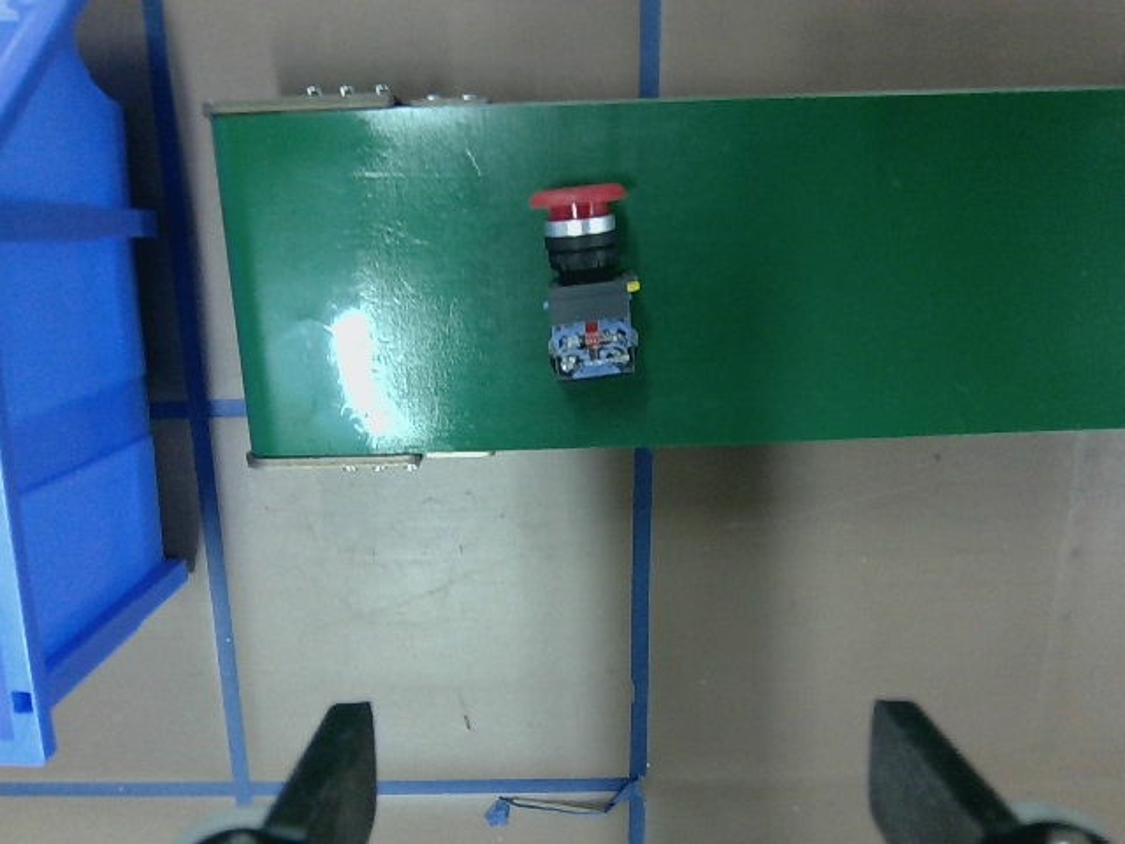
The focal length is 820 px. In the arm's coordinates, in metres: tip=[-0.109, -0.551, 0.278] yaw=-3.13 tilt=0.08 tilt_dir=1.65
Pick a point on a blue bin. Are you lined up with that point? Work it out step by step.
Blue bin: at (88, 572)
Spot straight below the gripper: (590, 428)
Offset right in the picture ~ -0.235 m
Offset up in the picture ~ -0.046 m
Picture right, in the arm's axes = (cos(yaw), sin(yaw)) = (cos(-3.13), sin(-3.13)) = (-1.000, -0.012)
Picture up, in the arm's axes = (-sin(yaw), cos(yaw)) = (0.012, -1.000)
Move = offset right * picture right + offset up * picture up = -0.235 * (-1.000, -0.012) + (-0.046) * (0.012, -1.000) = (0.234, 0.049) m
Target = tip + move = (-0.109, -0.551) + (0.234, 0.049) = (0.125, -0.502) m
Length of the move = sqrt(0.234**2 + 0.049**2) = 0.239 m
Lined up (within 0.02 m)? 0.239 >= 0.02, so no
